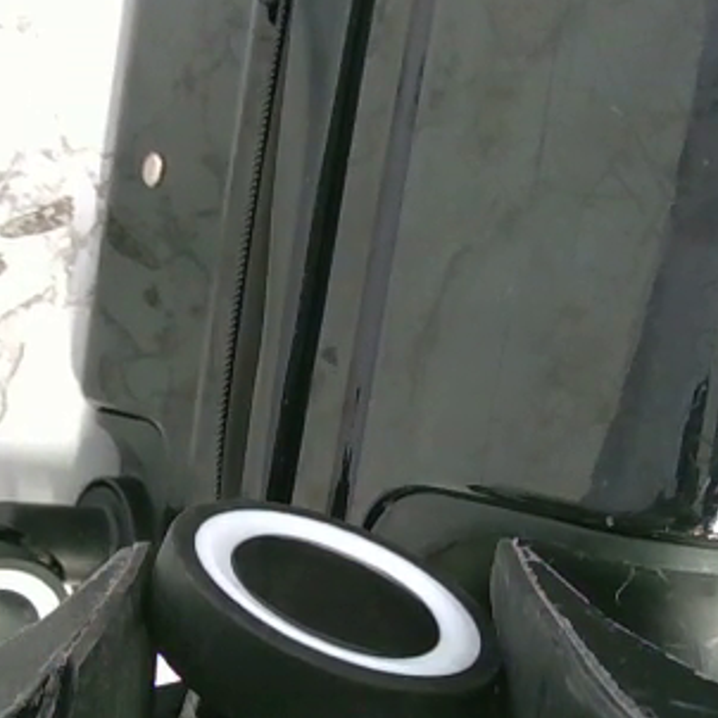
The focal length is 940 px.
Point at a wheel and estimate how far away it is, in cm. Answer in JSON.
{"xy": [305, 626], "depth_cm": 12.4}
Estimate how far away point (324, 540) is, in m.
0.144
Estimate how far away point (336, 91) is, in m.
0.190
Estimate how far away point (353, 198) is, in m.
0.186
